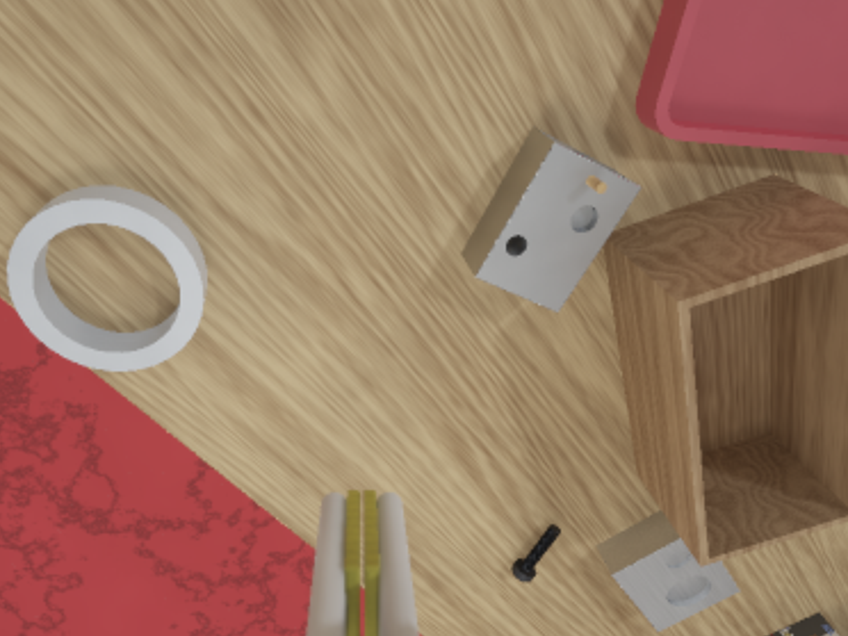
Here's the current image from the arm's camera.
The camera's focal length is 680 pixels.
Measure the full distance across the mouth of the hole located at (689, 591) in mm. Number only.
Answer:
36
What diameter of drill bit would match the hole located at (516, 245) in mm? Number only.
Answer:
12
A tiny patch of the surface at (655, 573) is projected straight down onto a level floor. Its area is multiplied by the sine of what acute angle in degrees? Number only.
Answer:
89
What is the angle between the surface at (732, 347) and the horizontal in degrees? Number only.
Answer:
0
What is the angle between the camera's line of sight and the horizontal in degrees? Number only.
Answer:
61
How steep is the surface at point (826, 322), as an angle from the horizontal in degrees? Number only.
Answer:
90
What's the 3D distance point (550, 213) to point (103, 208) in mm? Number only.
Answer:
229
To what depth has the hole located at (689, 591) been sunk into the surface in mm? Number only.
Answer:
6
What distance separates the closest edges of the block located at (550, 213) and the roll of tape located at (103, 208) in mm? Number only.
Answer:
148
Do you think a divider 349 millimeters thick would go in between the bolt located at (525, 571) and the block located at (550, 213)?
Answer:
No
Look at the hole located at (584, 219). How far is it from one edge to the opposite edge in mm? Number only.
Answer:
15
